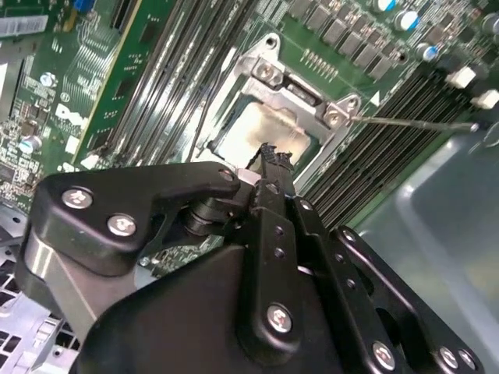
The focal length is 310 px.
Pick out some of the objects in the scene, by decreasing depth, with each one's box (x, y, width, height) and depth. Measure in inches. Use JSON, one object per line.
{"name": "silver capacitor", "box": [18, 136, 24, 18], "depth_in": 7.2}
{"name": "gray metal panel", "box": [357, 134, 142, 238], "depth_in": 6.4}
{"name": "white plastic connector", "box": [471, 89, 28, 21], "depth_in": 6.0}
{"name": "silver capacitor", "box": [416, 43, 23, 19], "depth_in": 6.0}
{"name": "white plastic connector", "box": [446, 66, 30, 23], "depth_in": 5.8}
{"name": "silver capacitor", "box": [394, 10, 25, 21], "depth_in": 5.7}
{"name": "green motherboard", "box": [0, 0, 499, 212], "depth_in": 5.7}

